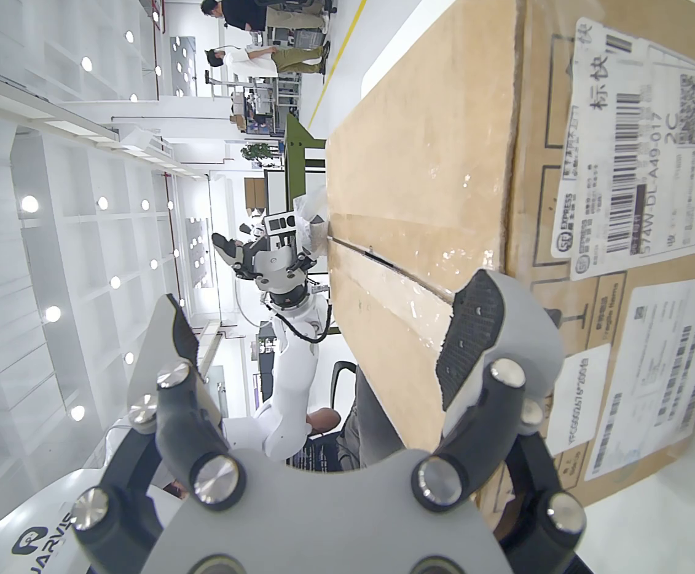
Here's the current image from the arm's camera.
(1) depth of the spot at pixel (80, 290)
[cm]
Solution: 436.9 cm
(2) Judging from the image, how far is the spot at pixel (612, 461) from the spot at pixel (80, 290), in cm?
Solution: 611.8 cm
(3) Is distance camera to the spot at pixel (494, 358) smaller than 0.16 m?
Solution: yes
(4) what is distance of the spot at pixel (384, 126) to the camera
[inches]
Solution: 7.0 in
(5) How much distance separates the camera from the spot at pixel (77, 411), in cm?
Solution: 422.7 cm
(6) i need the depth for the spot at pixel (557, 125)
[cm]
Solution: 8.4 cm
